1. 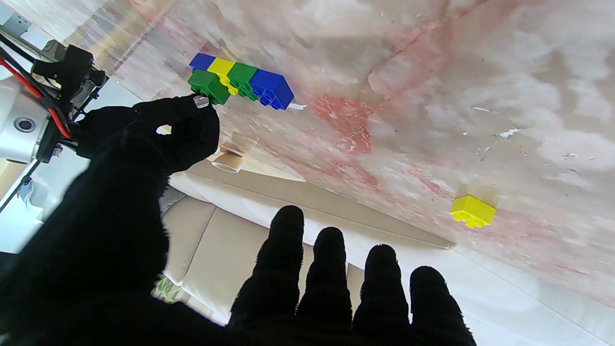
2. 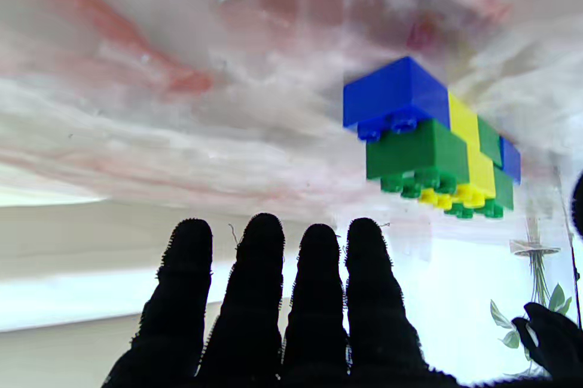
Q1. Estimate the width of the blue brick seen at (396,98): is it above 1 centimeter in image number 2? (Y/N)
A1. Y

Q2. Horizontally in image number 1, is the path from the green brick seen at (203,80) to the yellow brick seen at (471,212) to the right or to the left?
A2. Right

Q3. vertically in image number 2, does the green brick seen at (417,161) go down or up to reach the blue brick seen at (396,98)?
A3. Up

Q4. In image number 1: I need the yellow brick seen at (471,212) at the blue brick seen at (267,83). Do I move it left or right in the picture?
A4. Left

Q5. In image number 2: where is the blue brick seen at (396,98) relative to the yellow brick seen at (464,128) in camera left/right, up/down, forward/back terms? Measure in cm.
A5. Left by 3.8 centimeters, up by 0.6 centimeters, back by 2.8 centimeters

